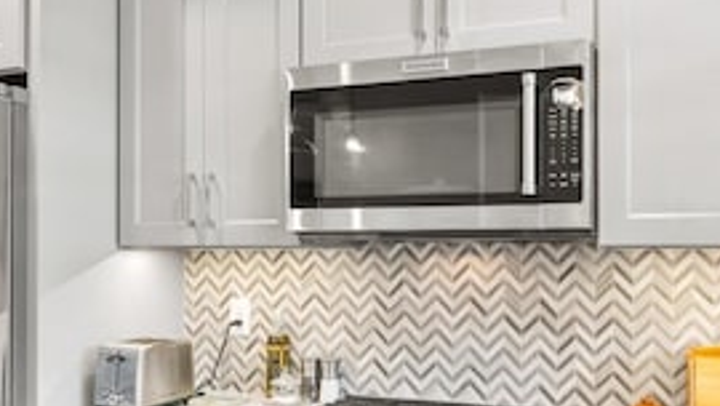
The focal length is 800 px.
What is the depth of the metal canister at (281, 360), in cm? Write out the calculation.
Opposite edges: (280, 331), (282, 396)
True size: about 20.3 cm
Apparent size = sqrt((282 - 280)^2 + (396 - 331)^2) = 65 px
Distance = focal length * true size / apparent size = 800 * 20.3 / 65 = 249.8 cm
